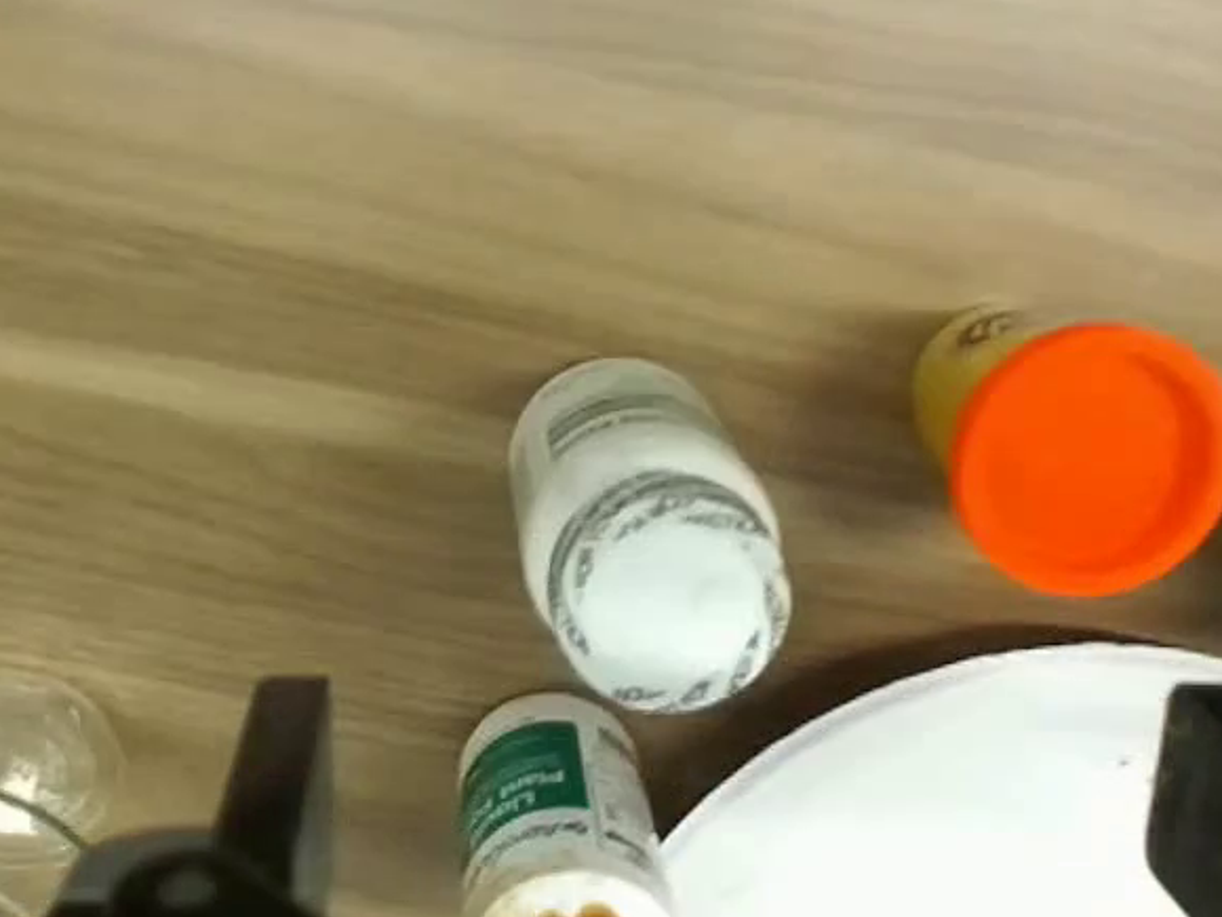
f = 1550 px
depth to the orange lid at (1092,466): 11.0 inches
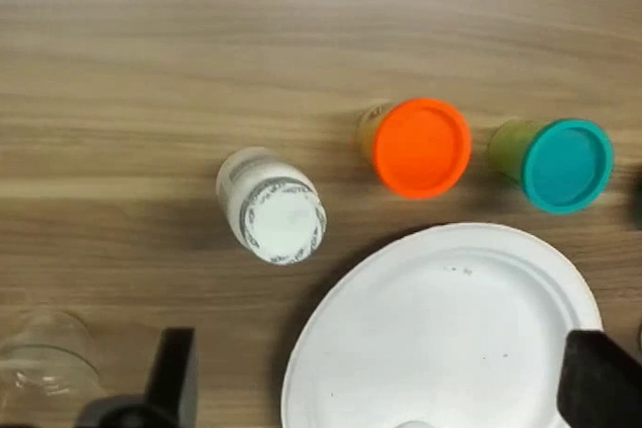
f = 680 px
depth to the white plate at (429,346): 17.7 inches
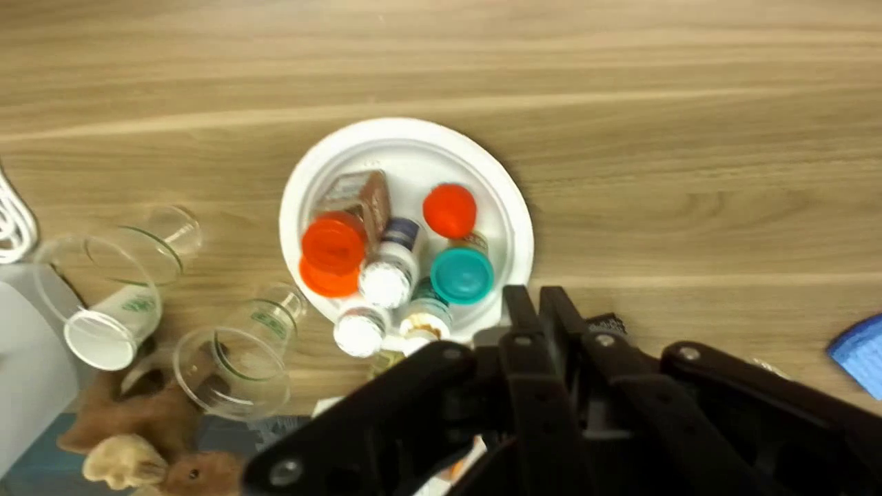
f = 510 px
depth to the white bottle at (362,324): 15.8 inches
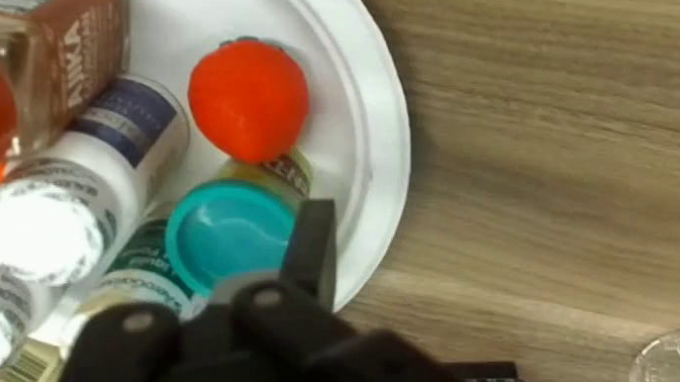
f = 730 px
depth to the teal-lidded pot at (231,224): 10.1 inches
